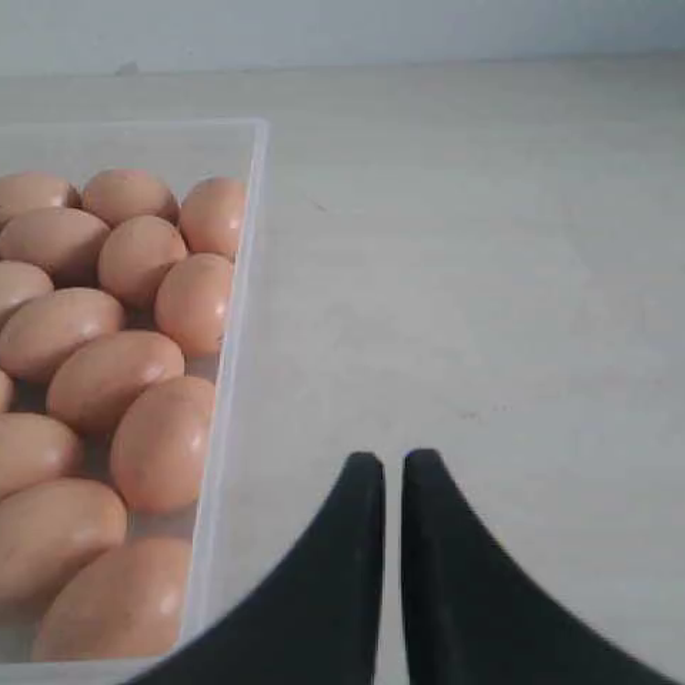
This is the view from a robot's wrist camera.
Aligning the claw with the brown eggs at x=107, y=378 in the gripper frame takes 0.116 m left and 0.055 m down.
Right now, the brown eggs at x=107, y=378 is 0.208 m from the gripper tips.
